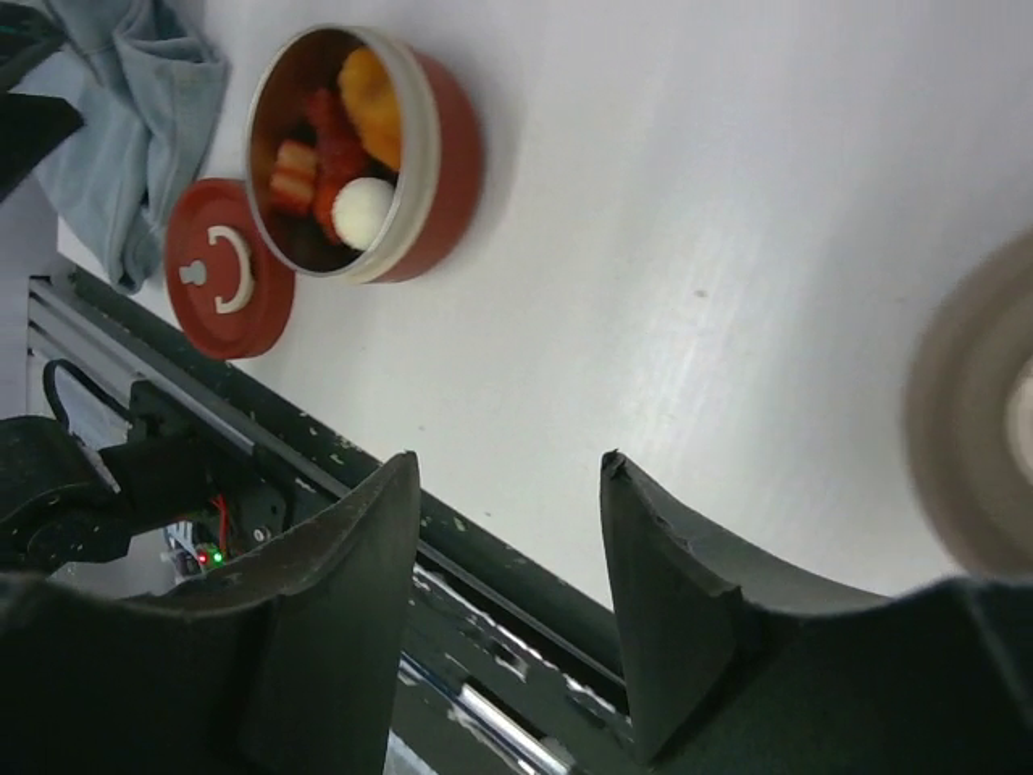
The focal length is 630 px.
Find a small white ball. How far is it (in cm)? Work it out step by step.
Location: (360, 210)
Edges: (344, 241), (375, 178)
Size in the image = √((375 - 344)² + (241 - 178)²) = 70 px
Real size ≈ 3.0 cm
Depth = focal length · real size / size in the image = 630 · 3.0 / 70 = 27.0 cm
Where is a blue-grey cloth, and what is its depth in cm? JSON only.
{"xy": [141, 76], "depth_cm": 37.6}
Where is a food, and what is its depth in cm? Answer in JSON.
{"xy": [363, 81], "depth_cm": 27.5}
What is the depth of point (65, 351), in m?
0.57
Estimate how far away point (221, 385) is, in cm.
46.3
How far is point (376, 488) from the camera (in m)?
0.11
